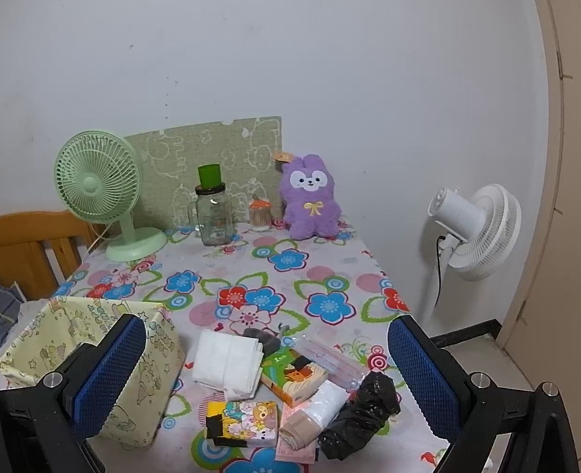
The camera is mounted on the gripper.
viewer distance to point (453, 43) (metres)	0.65
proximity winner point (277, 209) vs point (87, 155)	point (87, 155)
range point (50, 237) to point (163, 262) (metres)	0.51
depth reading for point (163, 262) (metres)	0.62
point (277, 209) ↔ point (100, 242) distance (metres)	0.54
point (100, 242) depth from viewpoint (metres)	0.74
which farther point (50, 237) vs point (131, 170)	point (50, 237)
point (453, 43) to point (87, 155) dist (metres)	1.04
